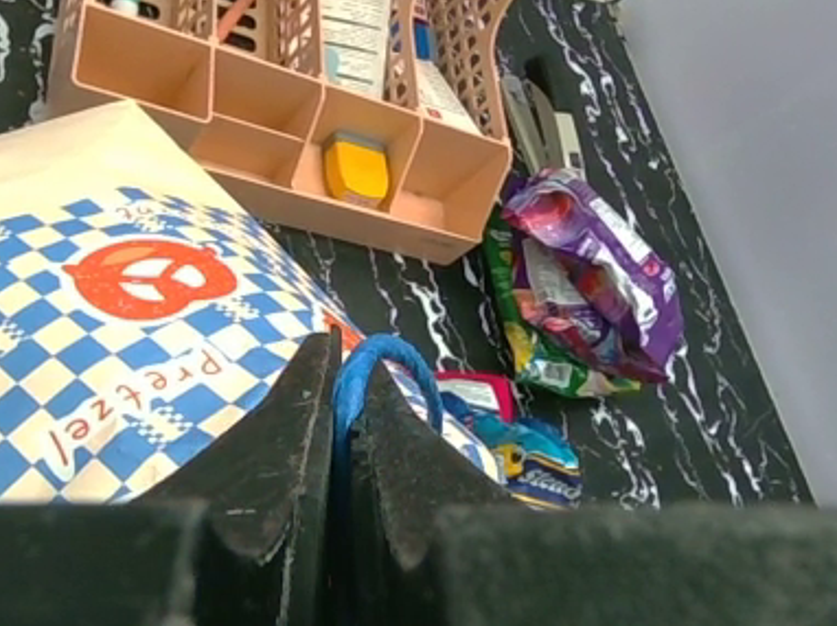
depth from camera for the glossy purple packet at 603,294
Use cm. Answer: Roughly 62.9 centimetres.
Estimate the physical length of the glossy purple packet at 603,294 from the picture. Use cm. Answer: Roughly 16.5 centimetres.
